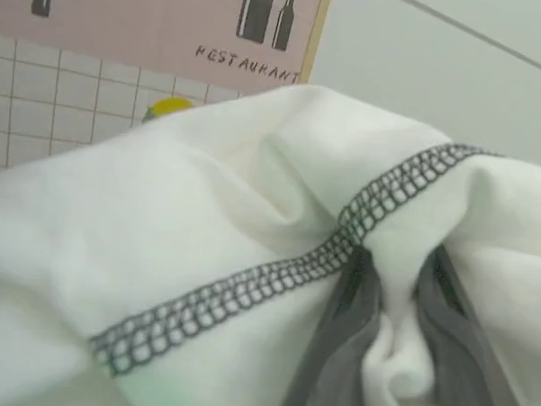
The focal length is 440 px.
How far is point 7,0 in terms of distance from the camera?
641 mm

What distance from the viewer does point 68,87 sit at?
699mm

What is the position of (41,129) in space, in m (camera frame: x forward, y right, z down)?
(0.712, -0.312, -0.103)

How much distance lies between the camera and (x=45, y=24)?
2.170ft

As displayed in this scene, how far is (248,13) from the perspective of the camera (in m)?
0.728

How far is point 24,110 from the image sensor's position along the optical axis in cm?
69.5

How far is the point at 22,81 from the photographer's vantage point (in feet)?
2.231

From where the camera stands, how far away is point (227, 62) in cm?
74.5

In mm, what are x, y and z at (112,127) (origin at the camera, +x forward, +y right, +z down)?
(736, -228, -113)

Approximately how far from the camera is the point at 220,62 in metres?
0.743

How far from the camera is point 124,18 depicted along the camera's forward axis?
2.243 ft
